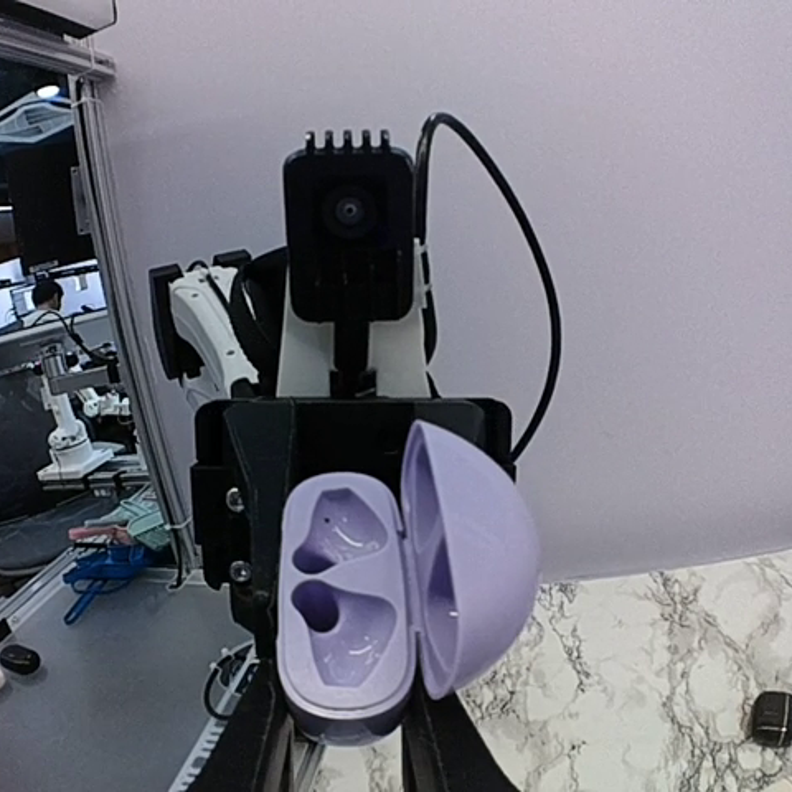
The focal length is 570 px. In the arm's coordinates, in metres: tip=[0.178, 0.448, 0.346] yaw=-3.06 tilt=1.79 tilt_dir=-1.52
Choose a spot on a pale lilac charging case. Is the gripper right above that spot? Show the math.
Pale lilac charging case: pixel (436, 578)
Where the gripper would land: (350, 680)
Error right in the image: about 0.016 m
Error up in the image: about -0.008 m (measured in the arm's xy plane; from this camera angle, the point appears above the landing spot)
Image right, in the arm's axes = (cos(yaw), sin(yaw)) = (cos(-3.06), sin(-3.06)) = (-0.997, -0.082)
Image up, in the arm's axes = (-sin(yaw), cos(yaw)) = (0.082, -0.997)
Move = error right * image right + error up * image up = 0.016 * (-0.997, -0.082) + (-0.008) * (0.082, -0.997) = (-0.017, 0.007) m
New position = tip + move = (0.178, 0.448) + (-0.017, 0.007) = (0.161, 0.455) m
Length of the move = sqrt((-0.017)^2 + 0.007^2) = 0.018 m
Lined up (within 0.02 m)? 0.018 < 0.02, so yes
